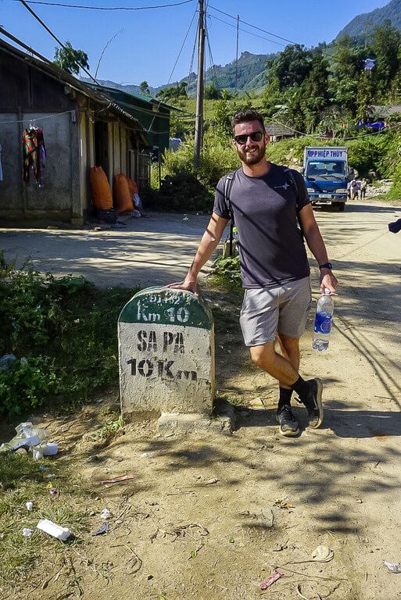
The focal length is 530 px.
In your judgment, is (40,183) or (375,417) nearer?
(375,417)

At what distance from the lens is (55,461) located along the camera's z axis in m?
3.77

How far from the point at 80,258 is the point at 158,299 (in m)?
5.26

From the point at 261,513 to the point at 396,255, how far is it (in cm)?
902

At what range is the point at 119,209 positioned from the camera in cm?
1661

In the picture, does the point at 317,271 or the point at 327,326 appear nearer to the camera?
the point at 327,326

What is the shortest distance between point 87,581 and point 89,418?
7.01 ft

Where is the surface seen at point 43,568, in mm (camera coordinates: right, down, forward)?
(-757, 1293, 2561)

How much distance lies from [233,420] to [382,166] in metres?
39.5

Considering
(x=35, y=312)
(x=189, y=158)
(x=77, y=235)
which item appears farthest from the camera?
(x=189, y=158)

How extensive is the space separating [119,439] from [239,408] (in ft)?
3.04

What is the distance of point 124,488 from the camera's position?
3.18 meters

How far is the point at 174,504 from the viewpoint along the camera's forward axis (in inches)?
117

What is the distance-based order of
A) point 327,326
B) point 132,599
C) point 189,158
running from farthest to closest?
point 189,158
point 327,326
point 132,599

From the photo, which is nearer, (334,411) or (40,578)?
(40,578)

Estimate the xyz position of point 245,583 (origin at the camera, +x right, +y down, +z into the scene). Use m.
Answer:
(0.20, 1.26, 2.37)

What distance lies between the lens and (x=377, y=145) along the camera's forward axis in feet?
133

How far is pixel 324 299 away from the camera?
348 centimetres

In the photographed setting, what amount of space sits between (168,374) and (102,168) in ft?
43.9

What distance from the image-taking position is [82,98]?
12758 mm

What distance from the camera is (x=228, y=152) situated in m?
23.2

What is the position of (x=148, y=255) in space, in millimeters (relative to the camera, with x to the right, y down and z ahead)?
(-916, -786, 9305)

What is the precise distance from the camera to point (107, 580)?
2.46 metres
